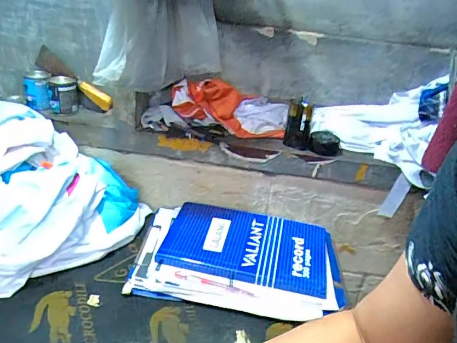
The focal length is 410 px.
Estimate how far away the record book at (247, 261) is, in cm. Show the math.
Endpoints: (133, 264), (346, 299)
Real span ≈ 38.5 cm
Span in pixels = √((346 - 133)² + (299 - 264)²) = 216 px
Distance from the camera = focal length · real span / span in pixels = 410 · 38.5 / 216 = 73.1 cm
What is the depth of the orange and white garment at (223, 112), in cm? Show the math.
Endpoints: (171, 88), (284, 127)
Real span ≈ 23.3 cm
Span in pixels = √((284 - 171)² + (127 - 88)²) = 120 px
Distance from the camera = focal length · real span / span in pixels = 410 · 23.3 / 120 = 79.6 cm
